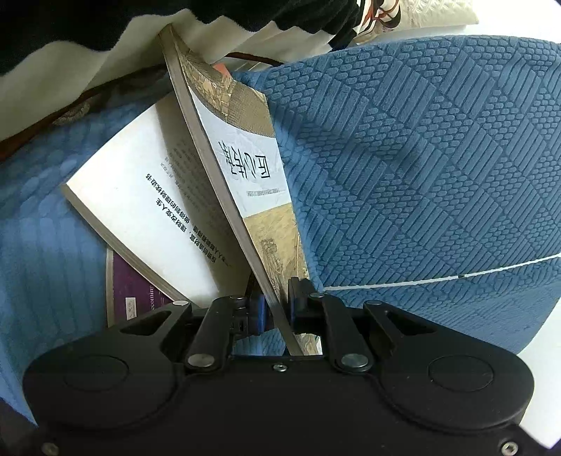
[request] Looking at this photo, what's the depth of the spot at (153, 182)?
[reply] 14.9 centimeters
[request] Depth estimate for the spot at (73, 98), please.
[reply] 9.8 centimeters
[request] From the camera's point of view, how much farther is the spot at (467, 196) than the spot at (188, 441)?
[reply] 26.9 centimeters
[request] Of the two, the spot at (134, 164) and the spot at (133, 78), which is closest to the camera?
[reply] the spot at (134, 164)
